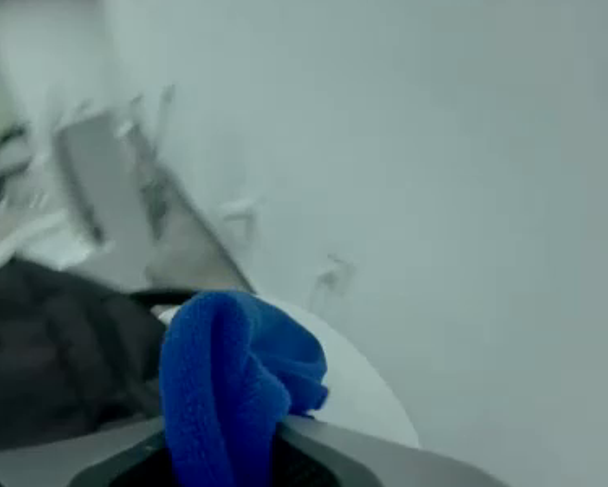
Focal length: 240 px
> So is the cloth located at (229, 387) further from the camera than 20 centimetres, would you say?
no
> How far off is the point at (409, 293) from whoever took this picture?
Somewhere near 37.6 centimetres.
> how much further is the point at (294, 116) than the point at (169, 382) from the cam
Roughly 38.3 centimetres farther from the camera.
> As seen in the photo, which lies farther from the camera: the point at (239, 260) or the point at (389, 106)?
The point at (239, 260) is the more distant one.
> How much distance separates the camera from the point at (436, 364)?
About 34.9 centimetres from the camera.
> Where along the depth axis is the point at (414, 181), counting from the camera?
The camera is 31.9 centimetres from the point at (414, 181).
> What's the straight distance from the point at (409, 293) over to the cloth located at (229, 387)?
35.5 centimetres or so.
